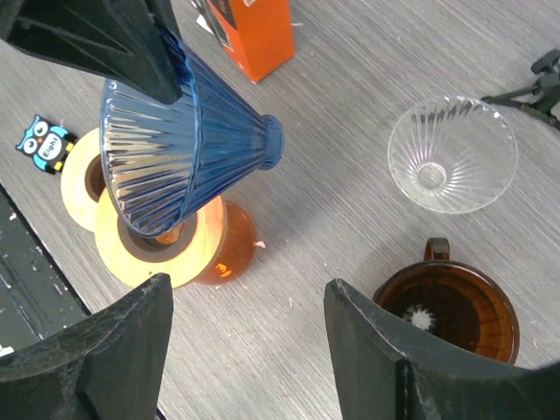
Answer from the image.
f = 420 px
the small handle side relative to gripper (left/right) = right
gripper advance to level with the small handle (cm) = 12
